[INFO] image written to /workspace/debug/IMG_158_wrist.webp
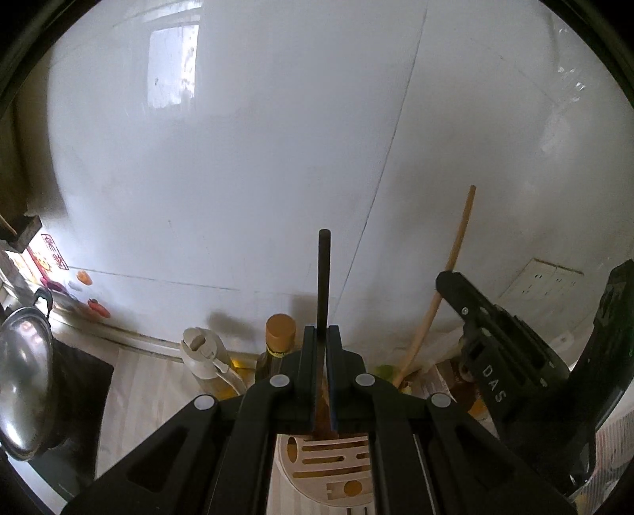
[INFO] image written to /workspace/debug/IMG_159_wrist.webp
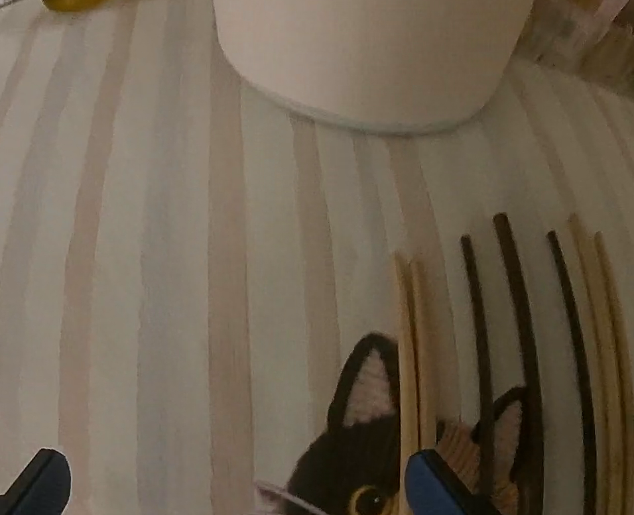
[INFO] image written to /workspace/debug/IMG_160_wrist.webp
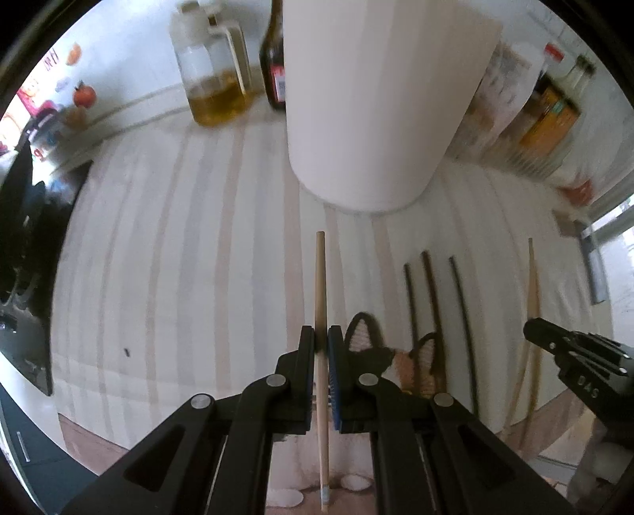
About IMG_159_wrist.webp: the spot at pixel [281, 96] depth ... 0.191 m
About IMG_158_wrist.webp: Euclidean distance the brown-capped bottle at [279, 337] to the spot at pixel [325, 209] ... 0.132 m
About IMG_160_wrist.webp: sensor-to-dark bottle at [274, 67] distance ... 0.198 m
